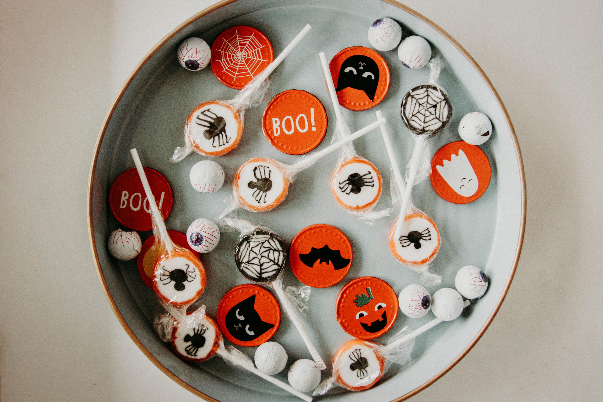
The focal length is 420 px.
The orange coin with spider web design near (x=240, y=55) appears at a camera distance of 24.7 cm.
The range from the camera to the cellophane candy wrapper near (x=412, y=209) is 25.2 cm.
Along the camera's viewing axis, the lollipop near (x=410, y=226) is 24.8 cm out.
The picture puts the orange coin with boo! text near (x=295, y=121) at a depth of 24.8 cm.
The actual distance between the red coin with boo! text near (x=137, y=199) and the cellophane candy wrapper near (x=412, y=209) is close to 16.2 cm.
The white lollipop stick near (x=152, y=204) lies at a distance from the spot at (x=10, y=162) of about 9.7 cm.
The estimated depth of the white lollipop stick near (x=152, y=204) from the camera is 23.8 cm.
